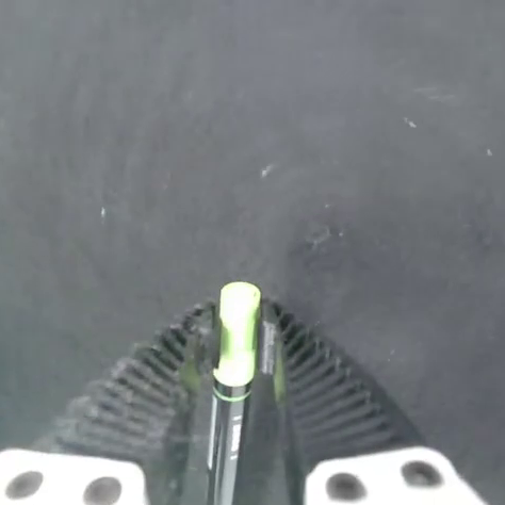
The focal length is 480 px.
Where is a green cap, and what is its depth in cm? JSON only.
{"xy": [241, 297], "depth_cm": 12.5}
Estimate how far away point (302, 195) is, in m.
0.148
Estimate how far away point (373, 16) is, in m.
0.138
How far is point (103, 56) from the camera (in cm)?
13.9
